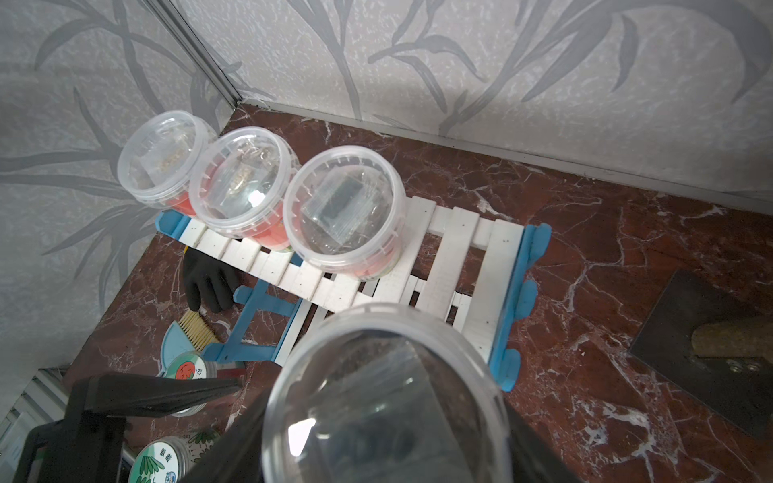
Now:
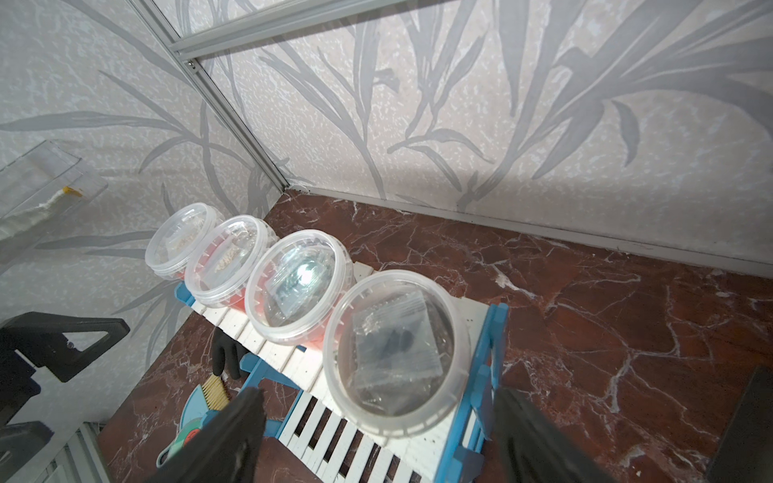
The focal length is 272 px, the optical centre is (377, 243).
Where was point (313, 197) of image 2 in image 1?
[275, 114]
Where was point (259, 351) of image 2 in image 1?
[278, 282]
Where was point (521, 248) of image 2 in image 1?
[502, 174]
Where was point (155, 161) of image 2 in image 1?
[56, 53]
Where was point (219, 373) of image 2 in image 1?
[196, 308]
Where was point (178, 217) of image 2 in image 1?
[151, 129]
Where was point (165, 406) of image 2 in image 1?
[138, 344]
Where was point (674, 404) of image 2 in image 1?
[614, 301]
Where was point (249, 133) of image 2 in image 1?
[184, 24]
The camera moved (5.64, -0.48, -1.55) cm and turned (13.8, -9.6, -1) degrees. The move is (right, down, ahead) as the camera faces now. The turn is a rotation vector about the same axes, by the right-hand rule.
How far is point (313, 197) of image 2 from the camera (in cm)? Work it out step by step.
In image 1: (275, 114)
Lens distortion: small, but non-square pixels can throw off triangulation
Depth by eye ≈ 78.9 cm
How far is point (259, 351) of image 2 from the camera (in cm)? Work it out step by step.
In image 1: (278, 282)
Lens distortion: small
Without the rotation = (278, 282) rotated by (-13.8, 9.6, 1) degrees = (321, 348)
Shift in x = 321 − 259 = 62 px
Pixels from centre = 321 − 377 = -56 px
Depth = (focal length × move right − pixels from centre × move ahead) ÷ shift = (272 × 5.64 − (-56) × (-1.55)) ÷ 62 = (1534.08 − 86.8) ÷ 62 = 1447.28 ÷ 62 = 23.3 cm
